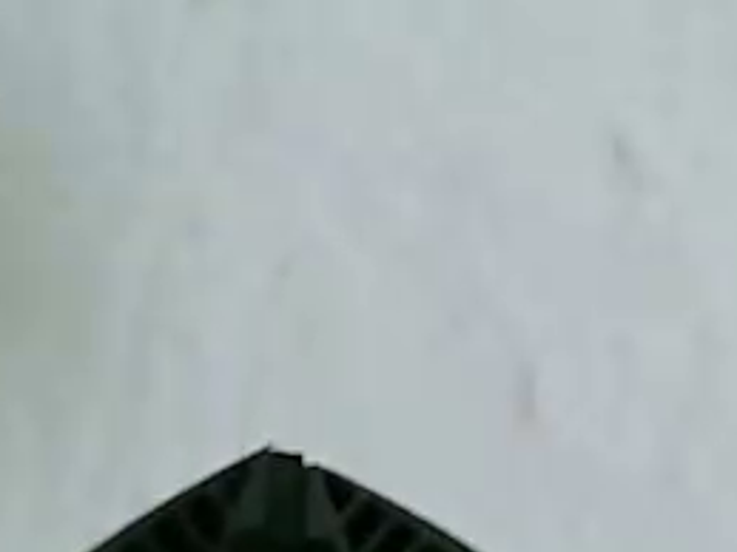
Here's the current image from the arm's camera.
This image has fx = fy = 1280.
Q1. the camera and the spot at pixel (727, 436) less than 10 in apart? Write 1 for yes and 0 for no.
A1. 1

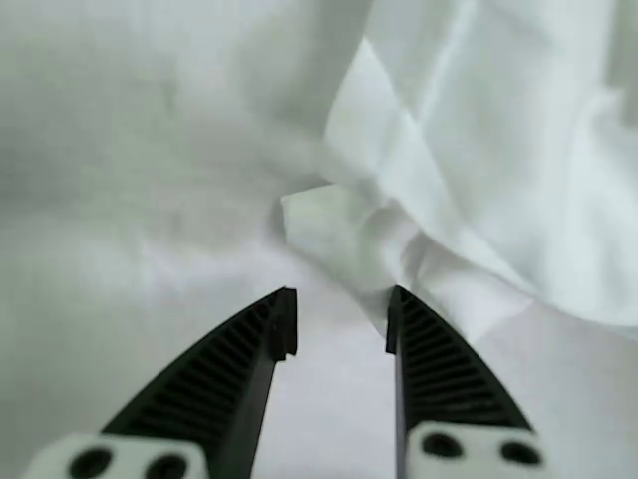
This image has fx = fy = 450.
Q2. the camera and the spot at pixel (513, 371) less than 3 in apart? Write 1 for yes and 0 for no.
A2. 0

